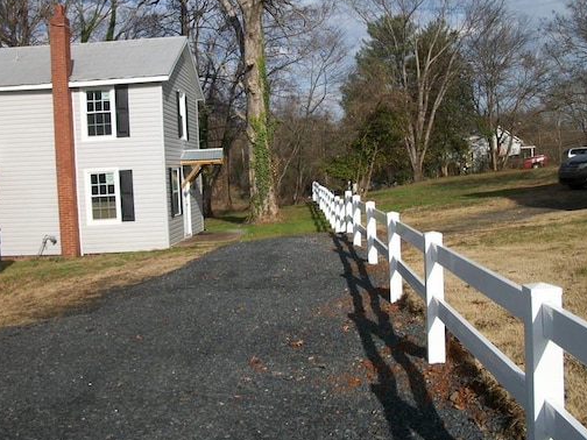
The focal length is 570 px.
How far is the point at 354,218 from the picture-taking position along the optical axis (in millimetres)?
11404

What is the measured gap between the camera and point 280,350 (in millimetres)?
5417

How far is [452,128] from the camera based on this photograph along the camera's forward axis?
47871 mm

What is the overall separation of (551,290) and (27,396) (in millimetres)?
4339

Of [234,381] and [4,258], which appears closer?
[234,381]

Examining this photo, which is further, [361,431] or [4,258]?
[4,258]

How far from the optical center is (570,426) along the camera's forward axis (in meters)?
2.36

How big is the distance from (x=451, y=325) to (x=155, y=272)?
26.8ft

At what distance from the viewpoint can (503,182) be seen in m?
26.1

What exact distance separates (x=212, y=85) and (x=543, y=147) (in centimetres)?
3869

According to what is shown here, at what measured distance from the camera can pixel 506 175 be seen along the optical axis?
30.1 metres

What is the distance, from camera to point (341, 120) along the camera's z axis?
150 feet

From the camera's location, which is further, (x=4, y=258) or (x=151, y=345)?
(x=4, y=258)

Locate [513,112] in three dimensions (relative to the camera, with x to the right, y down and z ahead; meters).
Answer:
(18.30, -8.99, 47.57)

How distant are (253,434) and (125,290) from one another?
21.0 ft

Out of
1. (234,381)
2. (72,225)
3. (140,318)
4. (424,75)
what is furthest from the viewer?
(424,75)

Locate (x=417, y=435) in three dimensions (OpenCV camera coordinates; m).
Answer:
(0.76, 1.33, 3.57)

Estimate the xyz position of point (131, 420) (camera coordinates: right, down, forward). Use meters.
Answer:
(-1.17, 1.45, 4.18)

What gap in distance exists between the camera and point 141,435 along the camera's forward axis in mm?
3913

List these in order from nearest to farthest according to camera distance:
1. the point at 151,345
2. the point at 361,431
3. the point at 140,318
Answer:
1. the point at 361,431
2. the point at 151,345
3. the point at 140,318

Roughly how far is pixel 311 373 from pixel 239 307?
2579 millimetres

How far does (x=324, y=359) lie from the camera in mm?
5102

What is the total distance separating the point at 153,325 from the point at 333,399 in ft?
10.8
